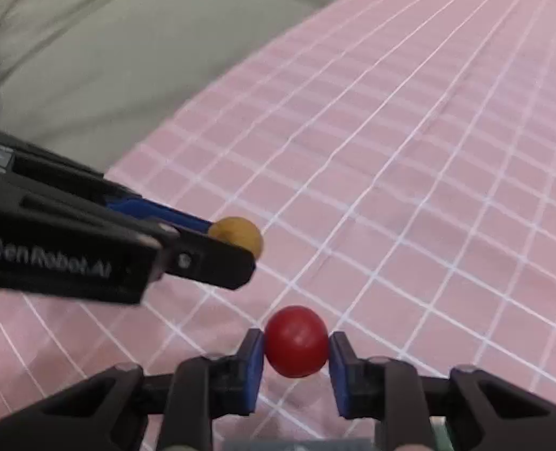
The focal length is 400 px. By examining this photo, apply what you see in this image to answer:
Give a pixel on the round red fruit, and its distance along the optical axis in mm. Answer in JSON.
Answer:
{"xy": [296, 341], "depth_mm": 142}

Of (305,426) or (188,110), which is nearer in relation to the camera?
(305,426)

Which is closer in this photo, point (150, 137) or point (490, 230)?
point (490, 230)

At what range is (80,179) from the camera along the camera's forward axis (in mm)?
151

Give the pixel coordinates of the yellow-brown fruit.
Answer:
[237, 233]

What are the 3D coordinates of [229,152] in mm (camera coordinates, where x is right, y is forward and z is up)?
(-48, 389, 72)

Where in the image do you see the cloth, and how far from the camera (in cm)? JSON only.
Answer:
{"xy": [463, 165], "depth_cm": 33.7}

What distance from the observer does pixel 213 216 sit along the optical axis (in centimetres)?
34.4

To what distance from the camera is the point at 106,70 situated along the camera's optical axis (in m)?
0.552

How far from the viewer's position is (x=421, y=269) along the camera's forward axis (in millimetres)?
285

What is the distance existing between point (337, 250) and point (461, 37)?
39.3 centimetres

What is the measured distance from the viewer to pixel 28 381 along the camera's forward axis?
273mm

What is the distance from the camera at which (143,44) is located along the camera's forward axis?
58.3 centimetres

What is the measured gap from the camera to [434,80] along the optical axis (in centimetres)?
41.8

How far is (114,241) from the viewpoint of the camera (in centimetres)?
9.2

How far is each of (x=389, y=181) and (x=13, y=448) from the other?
331mm

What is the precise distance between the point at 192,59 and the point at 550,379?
1.856 feet

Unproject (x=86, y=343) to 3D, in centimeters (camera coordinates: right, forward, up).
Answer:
(-15.6, 28.8, -9.4)

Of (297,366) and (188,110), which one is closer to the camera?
(297,366)

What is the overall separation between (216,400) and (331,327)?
180 millimetres
